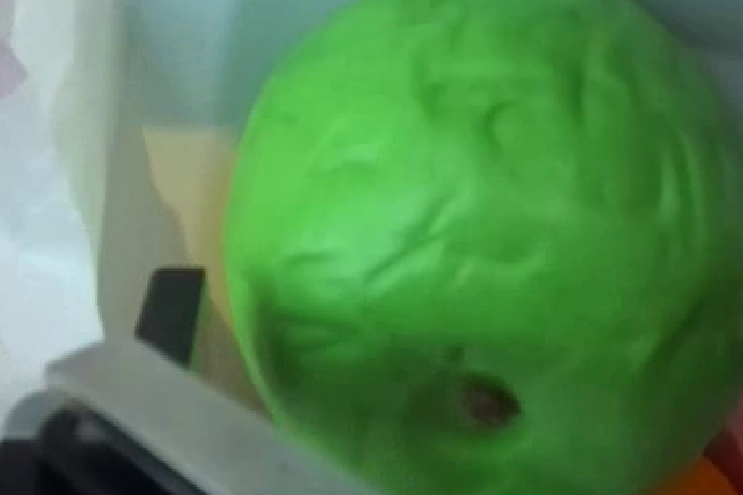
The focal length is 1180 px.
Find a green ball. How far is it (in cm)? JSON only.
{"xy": [497, 241], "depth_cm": 13.8}
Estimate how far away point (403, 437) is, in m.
0.149
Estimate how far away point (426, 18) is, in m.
0.153
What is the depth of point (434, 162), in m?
0.141
